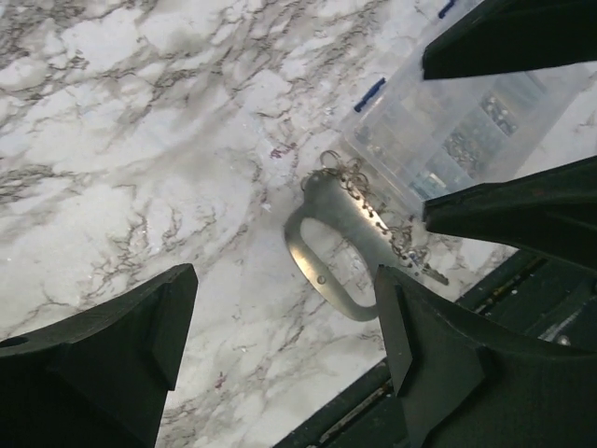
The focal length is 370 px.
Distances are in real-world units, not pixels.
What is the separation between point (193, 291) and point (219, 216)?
0.526 feet

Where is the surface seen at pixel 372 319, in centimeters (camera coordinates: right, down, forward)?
(6.5, 8.3, 33.5)

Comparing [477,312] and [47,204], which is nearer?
[47,204]

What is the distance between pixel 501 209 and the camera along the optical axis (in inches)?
4.50

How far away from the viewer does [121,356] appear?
0.301 ft

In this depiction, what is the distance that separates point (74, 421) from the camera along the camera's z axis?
0.07m

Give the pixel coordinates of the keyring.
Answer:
(320,278)

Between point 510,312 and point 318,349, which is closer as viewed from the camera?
point 318,349

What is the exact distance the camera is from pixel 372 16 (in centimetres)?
33.2

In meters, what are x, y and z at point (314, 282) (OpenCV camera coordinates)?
(0.012, 0.047, 0.324)

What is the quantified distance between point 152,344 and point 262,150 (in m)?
0.23

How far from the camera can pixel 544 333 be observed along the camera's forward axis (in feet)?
1.21

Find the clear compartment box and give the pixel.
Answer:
(438,131)

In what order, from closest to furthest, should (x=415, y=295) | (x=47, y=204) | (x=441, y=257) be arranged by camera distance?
1. (x=415, y=295)
2. (x=47, y=204)
3. (x=441, y=257)

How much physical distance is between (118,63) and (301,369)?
0.30m

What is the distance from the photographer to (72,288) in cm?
28.7

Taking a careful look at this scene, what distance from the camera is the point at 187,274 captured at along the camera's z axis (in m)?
0.15

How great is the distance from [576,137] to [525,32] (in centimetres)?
31.0

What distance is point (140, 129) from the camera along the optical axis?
295mm
